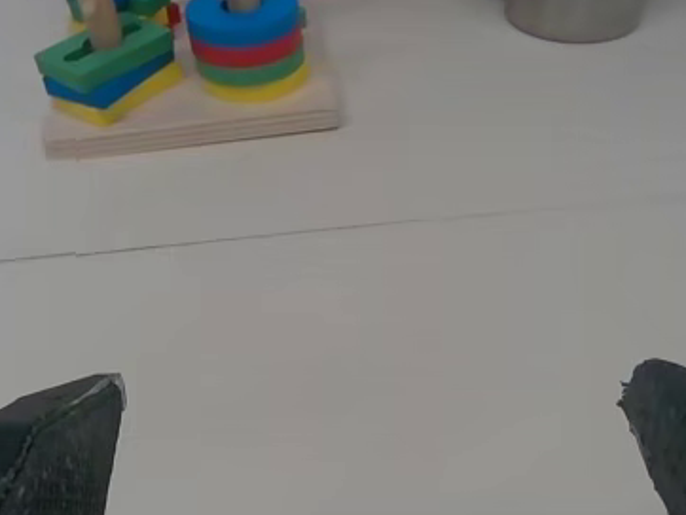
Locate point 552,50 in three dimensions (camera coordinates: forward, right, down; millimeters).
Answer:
(399, 107, -106)

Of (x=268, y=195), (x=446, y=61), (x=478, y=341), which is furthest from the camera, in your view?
(x=446, y=61)

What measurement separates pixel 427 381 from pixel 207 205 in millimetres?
128

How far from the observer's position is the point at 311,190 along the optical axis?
31.4 centimetres

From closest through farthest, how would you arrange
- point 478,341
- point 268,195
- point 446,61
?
point 478,341 → point 268,195 → point 446,61

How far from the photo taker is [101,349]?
251 millimetres

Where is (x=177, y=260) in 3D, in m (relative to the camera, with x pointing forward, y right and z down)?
(0.286, -0.064, 0.001)

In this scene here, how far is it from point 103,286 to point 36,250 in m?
0.04

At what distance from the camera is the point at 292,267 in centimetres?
27.9

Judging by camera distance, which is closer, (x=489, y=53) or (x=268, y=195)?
(x=268, y=195)

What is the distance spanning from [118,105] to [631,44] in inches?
10.27

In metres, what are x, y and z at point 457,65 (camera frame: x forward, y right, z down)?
(0.392, 0.058, -0.097)

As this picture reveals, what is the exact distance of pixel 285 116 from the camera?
339mm

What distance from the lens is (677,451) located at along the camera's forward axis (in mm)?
89

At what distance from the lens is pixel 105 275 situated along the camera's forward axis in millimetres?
282

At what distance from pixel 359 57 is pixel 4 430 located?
351 millimetres

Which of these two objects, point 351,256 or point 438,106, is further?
point 438,106

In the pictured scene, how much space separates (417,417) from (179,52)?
0.787 feet

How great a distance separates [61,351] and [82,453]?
0.18 meters

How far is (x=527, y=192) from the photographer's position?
307mm

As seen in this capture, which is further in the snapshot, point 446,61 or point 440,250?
point 446,61

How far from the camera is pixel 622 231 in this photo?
11.19 inches

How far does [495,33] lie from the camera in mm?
412
